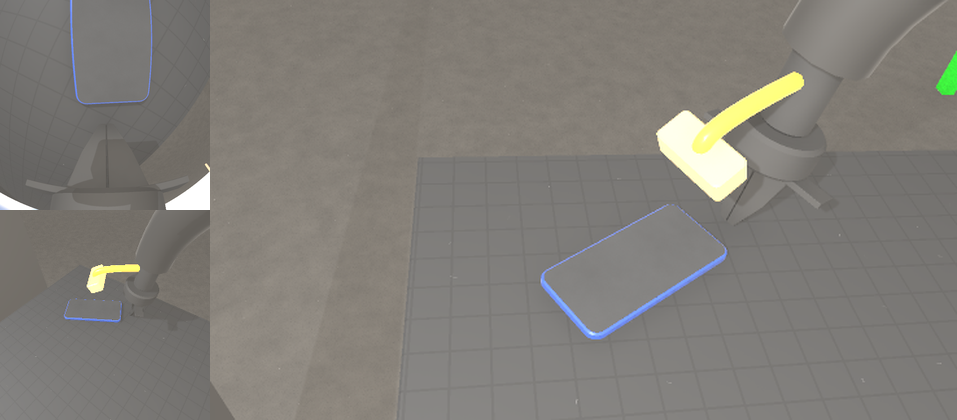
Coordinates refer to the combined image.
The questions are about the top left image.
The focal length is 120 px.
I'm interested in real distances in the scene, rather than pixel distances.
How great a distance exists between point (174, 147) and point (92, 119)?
1.72 meters

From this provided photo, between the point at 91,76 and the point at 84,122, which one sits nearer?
the point at 91,76

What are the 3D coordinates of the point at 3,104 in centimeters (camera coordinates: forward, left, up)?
(11.9, 13.7, 0.0)

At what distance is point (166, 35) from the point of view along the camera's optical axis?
0.10 meters

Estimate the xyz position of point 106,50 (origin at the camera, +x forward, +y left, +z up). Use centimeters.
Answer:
(9.9, -0.2, 4.8)

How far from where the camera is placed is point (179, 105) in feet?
0.46

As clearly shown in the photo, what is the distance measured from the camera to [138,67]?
0.11m

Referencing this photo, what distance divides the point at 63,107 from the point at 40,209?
1.873 feet

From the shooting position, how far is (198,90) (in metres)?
0.13

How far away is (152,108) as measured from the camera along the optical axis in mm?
137

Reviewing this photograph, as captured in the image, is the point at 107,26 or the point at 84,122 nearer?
the point at 107,26

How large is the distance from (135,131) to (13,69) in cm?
17.0

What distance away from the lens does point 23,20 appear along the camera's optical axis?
0.266ft

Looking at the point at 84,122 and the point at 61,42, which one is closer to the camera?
the point at 61,42

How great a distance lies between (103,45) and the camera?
96mm

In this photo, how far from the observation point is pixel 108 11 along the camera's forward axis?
8.2 centimetres

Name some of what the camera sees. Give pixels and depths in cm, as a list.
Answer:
- phone (111, 50): 9.9 cm
